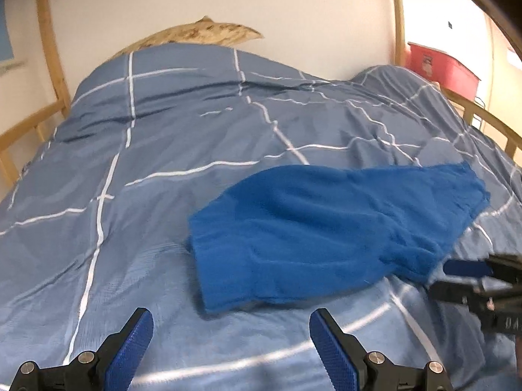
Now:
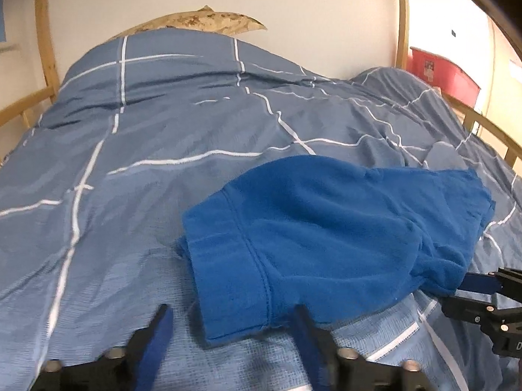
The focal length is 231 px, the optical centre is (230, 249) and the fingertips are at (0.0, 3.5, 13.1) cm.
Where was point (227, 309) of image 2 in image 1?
[220, 289]
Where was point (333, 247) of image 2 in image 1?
[308, 239]
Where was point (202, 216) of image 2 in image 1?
[203, 218]
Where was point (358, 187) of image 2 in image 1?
[340, 188]
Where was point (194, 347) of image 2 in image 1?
[197, 317]
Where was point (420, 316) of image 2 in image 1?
[392, 297]
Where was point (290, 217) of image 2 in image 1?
[275, 216]
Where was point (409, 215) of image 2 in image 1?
[388, 210]
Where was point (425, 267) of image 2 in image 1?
[396, 255]
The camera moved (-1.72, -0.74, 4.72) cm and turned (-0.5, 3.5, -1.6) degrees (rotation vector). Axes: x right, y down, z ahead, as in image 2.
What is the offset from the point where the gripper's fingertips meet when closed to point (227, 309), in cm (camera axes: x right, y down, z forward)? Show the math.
In image 1: (220, 289)
Lens distortion: small
Without the rotation = (220, 289) rotated by (0.5, -3.5, 1.6) degrees = (205, 287)
Disparity in x = 205 − 227 = -22 px
Pixels from centre = 205 − 230 = -25 px
Depth = (focal length × move right − pixels from centre × move ahead) ÷ disparity = (231 × (-1.72) − (-25) × 4.72) ÷ (-22) = (-397.32 − (-118)) ÷ (-22) = -279.32 ÷ (-22) = 12.7 cm
Right of the camera = (x − centre x) × depth ÷ focal length = (227 − 230) × 12.7 ÷ 231 = -0.2 cm
Down from the camera = (y − centre y) × depth ÷ focal length = (309 − 249) × 12.7 ÷ 231 = 3.3 cm
Offset = (right, down, depth) − fingertips = (-0.2, 3.3, 12.7) − (0.0, 3.5, 13.1) = (-0.2, -0.2, -0.4) cm
Would closing now pinch that exact spot? yes
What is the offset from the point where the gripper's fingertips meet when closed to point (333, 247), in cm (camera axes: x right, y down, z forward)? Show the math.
In image 1: (308, 239)
Lens distortion: too large to triangulate
Depth by eye ≈ 15.3 cm
Right of the camera ≈ 7.3 cm
Down from the camera ≈ -0.1 cm
Offset = (right, down, depth) − fingertips = (7.3, -0.1, 15.3) − (0.0, 3.5, 13.1) = (7.3, -3.6, 2.2) cm
Would closing now pinch that exact spot? no
